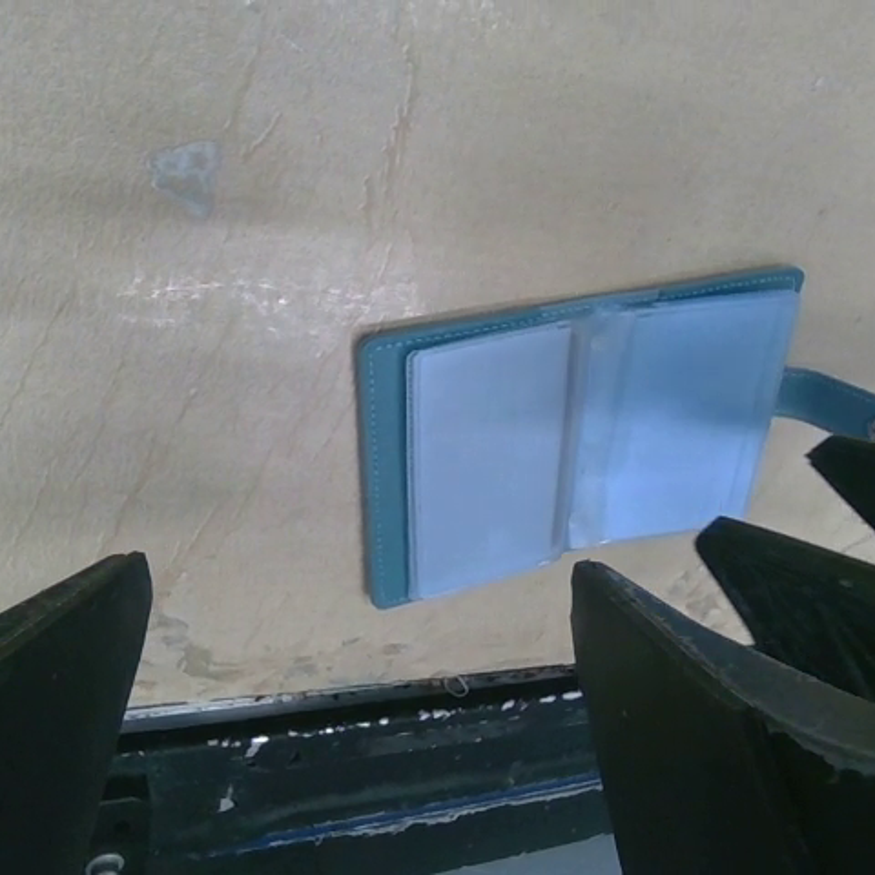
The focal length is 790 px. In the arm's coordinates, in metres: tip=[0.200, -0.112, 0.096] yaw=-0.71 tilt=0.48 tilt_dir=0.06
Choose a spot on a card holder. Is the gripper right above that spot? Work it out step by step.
Card holder: at (566, 420)
Going straight down, the gripper lands at: (257, 382)
Error right in the image ≈ 0.097 m
Error up in the image ≈ -0.024 m
Image right, in the arm's axes = (cos(yaw), sin(yaw)) = (cos(-0.71), sin(-0.71)) = (0.758, -0.652)
Image up, in the arm's axes = (-sin(yaw), cos(yaw)) = (0.652, 0.758)
Move = error right × image right + error up × image up = 0.097 × (0.758, -0.652) + (-0.024) × (0.652, 0.758) = (0.058, -0.081) m
Goal = tip + move = (0.200, -0.112) + (0.058, -0.081) = (0.258, -0.193) m
Distance to move = √(0.058² + (-0.081)²) = 0.100 m
Lined up (within 0.02 m)? 0.100 ≥ 0.02, so no
